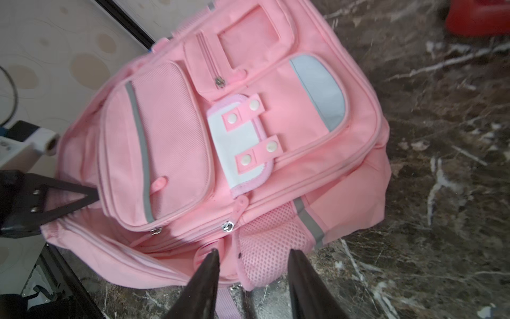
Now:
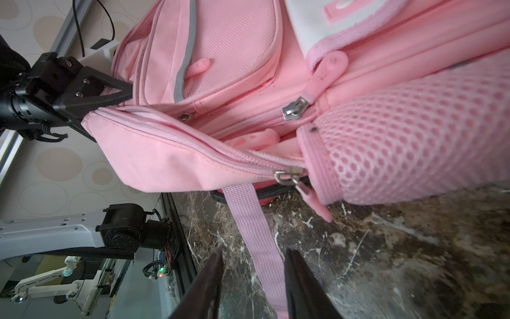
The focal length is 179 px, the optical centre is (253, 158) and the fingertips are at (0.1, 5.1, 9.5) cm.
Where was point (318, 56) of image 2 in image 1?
[235, 195]
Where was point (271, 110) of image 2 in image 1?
[215, 224]
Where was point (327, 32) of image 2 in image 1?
[238, 181]
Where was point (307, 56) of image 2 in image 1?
[231, 190]
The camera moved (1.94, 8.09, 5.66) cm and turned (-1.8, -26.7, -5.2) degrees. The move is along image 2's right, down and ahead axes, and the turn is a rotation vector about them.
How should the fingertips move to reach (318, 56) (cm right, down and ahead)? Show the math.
Match in image 1: (235, 195)
Lens distortion: small
Without the rotation = (235, 195) rotated by (1.8, 26.7, 5.2) degrees = (318, 193)
Disparity in y = 193 - 56 = 137 px
Pixels from centre = 193 - 158 = 35 px
Depth = (focal length * move down - pixels from centre * move ahead) / disparity = (179 * 8.09 - 35 * 5.66) / 137 = (1448.11 - 198.1) / 137 = 1250.01 / 137 = 9.1 cm
Right of the camera ≈ 3.3 cm
Down from the camera ≈ -4.9 cm
From the fingertips = (right, down, depth) - fingertips = (3.3, -4.9, 9.1) - (0.1, 5.1, 9.5) = (3.2, -10.0, -0.4) cm
Between the fingers? no
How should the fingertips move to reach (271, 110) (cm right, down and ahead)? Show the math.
Match in image 1: (215, 224)
Lens distortion: small, but non-square pixels can throw off triangulation
Depth by eye ≈ 12.6 cm
Right of the camera ≈ 1.2 cm
Down from the camera ≈ -3.2 cm
From the fingertips = (right, down, depth) - fingertips = (1.2, -3.2, 12.6) - (0.1, 5.1, 9.5) = (1.1, -8.3, 3.1) cm
Between the fingers? no
